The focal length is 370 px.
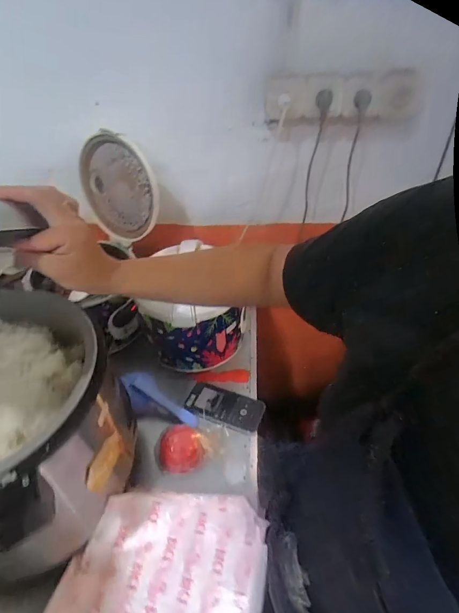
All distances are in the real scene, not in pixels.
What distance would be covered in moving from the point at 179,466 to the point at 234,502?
123mm

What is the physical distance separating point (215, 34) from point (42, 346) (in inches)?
22.42

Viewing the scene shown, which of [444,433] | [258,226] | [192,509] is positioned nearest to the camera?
[444,433]

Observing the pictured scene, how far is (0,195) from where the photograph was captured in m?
0.39

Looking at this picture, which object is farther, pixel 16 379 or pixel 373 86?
pixel 373 86

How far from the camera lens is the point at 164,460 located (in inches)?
27.84

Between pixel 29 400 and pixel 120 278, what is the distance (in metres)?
0.24

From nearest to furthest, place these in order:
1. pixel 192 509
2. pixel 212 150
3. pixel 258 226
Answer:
pixel 192 509 → pixel 212 150 → pixel 258 226

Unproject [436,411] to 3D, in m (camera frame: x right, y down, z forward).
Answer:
(0.228, 0.116, 0.407)

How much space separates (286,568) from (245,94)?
84.8cm

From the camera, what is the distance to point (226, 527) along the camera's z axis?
2.031 ft

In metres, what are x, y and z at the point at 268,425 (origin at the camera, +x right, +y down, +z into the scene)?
(0.083, 0.252, 0.785)

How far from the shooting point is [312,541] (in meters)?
0.42

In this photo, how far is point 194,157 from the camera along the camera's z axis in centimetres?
91.7

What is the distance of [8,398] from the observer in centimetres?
52.9

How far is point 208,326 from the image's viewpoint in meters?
0.79

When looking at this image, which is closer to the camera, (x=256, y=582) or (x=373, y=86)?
(x=256, y=582)

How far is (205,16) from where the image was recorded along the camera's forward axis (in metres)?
0.54

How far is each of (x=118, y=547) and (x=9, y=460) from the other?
0.30 meters

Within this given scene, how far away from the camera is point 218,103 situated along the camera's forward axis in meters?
0.80

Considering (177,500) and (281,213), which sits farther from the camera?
(281,213)

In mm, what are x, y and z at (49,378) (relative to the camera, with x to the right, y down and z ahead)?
(-273, 109, 561)

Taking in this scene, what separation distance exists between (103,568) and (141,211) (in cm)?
71.7
